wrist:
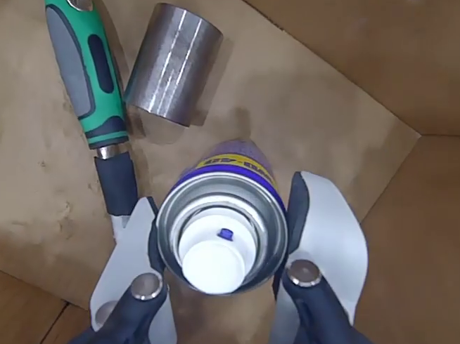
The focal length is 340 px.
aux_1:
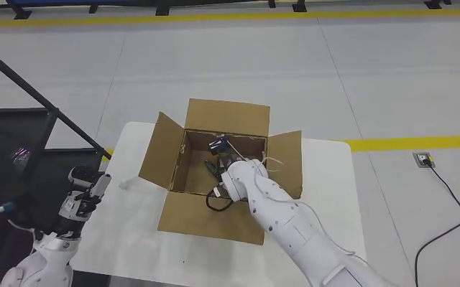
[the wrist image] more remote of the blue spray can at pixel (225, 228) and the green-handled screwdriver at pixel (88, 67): the green-handled screwdriver
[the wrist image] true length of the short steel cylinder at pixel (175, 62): 6 cm
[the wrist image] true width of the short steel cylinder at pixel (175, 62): 4 cm
